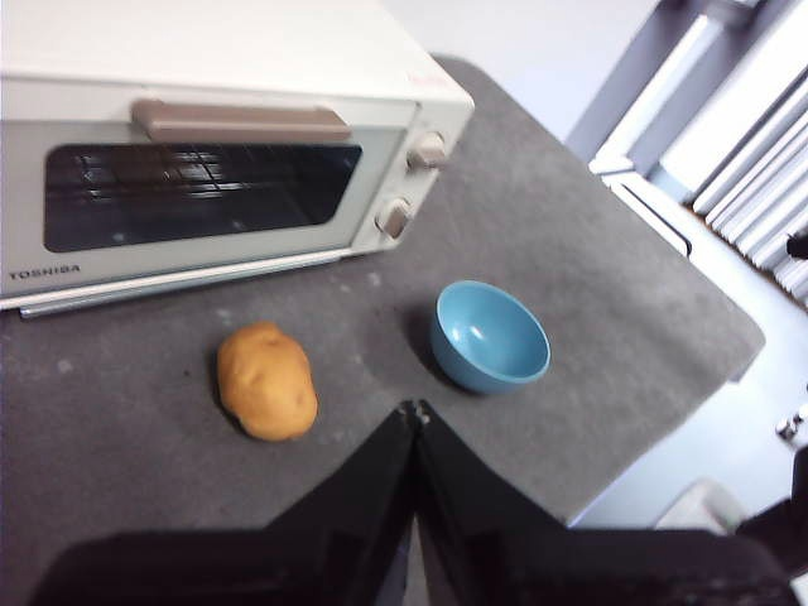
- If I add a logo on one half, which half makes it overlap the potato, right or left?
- Left
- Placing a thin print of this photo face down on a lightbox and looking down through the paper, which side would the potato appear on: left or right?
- Right
